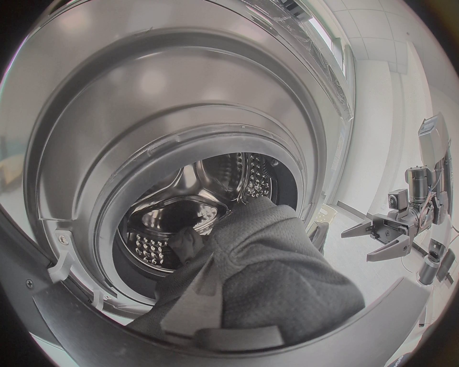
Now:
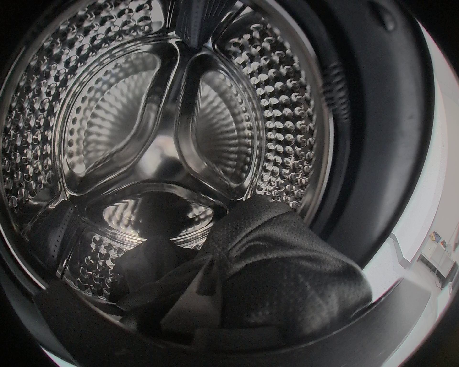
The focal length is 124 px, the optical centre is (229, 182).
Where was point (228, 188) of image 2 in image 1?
[227, 193]
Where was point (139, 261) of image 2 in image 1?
[180, 242]
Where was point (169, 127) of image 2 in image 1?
[188, 163]
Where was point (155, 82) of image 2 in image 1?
hidden
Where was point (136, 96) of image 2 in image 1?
hidden
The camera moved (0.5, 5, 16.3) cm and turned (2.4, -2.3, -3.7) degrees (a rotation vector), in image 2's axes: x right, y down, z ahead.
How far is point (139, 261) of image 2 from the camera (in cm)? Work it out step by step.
Same point in image 1: (180, 242)
Lens distortion: too large to triangulate
Depth by eye ≈ 14.0 cm
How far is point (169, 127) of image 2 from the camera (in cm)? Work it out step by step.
Same point in image 1: (188, 163)
Lens distortion: too large to triangulate
Depth by eye ≈ 19.8 cm
